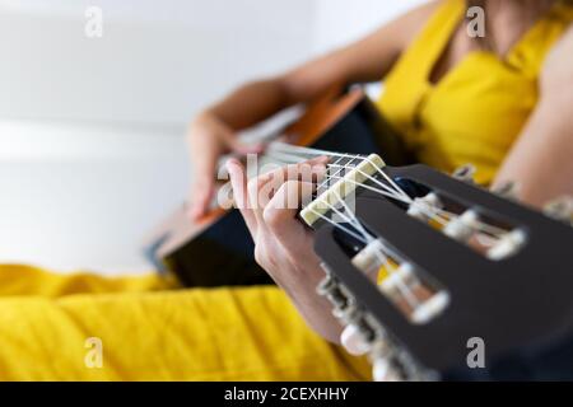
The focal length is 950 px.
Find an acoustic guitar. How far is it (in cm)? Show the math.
Pixel: (228, 229)
Edge pixels: (175, 272), (373, 104)
Size in pixels = sqrt((373 - 175)^2 + (272 - 104)^2) = 260 px
True size ≈ 36.0 cm
Depth = focal length * true size / size in pixels = 950 * 36.0 / 260 = 131.5 cm
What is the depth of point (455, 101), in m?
1.308
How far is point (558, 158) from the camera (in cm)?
109.9
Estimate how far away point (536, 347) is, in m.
0.561
